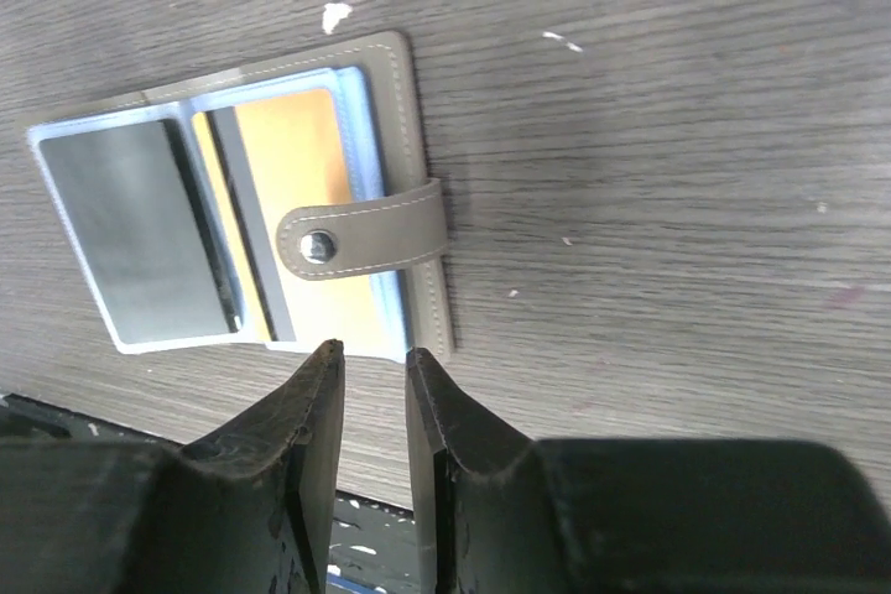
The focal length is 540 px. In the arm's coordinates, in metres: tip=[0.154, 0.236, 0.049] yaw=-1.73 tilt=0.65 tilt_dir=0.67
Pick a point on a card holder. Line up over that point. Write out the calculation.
Card holder: pixel (251, 201)
Spot straight below the gripper: (426, 309)
Gap right in the image ≈ -0.061 m
Gap up in the image ≈ 0.030 m
Image right, in the arm's axes = (cos(yaw), sin(yaw)) = (cos(-1.73), sin(-1.73)) = (-0.159, -0.987)
Image up, in the arm's axes = (-sin(yaw), cos(yaw)) = (0.987, -0.159)
Move = gap right × image right + gap up × image up = -0.061 × (-0.159, -0.987) + 0.030 × (0.987, -0.159) = (0.039, 0.055) m
New position = tip + move = (0.154, 0.236) + (0.039, 0.055) = (0.193, 0.291) m
Distance to move = √(0.039² + 0.055²) = 0.067 m
Lined up already (within 0.02 m)? 0.067 ≥ 0.02, so no
